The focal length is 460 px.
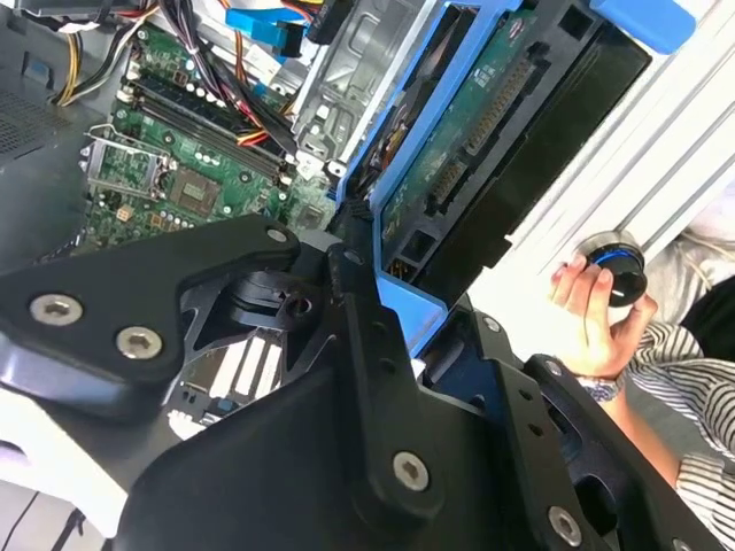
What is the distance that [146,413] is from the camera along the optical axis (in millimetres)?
64

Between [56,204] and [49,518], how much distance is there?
124.7 centimetres

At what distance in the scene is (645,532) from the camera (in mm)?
78

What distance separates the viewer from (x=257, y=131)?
345mm

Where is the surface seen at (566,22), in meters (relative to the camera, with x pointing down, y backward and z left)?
(-0.053, -0.095, -0.042)

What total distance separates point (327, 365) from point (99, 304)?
4.0cm

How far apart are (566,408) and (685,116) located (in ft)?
1.40

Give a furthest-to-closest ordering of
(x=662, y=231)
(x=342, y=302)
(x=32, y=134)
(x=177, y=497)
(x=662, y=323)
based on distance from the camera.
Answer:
(x=662, y=323) > (x=662, y=231) > (x=32, y=134) > (x=342, y=302) > (x=177, y=497)

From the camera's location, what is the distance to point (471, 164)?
0.372 ft

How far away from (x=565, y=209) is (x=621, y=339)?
0.499ft

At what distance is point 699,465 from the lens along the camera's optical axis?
2.081ft

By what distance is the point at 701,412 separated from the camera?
73.0 centimetres

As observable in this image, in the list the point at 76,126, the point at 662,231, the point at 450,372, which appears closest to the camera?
the point at 450,372

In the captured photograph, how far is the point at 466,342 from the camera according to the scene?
4.63 inches

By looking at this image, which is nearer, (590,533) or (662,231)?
(590,533)

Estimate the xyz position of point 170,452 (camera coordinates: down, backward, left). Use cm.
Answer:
(2.3, -5.8, 2.5)

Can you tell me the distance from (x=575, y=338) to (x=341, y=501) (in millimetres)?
455

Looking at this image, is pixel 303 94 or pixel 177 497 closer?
pixel 177 497

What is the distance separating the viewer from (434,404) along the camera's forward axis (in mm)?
87

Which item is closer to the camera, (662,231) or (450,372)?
(450,372)

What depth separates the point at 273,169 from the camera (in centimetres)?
41.8

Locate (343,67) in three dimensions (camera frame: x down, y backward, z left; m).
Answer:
(-0.115, -0.254, 0.012)
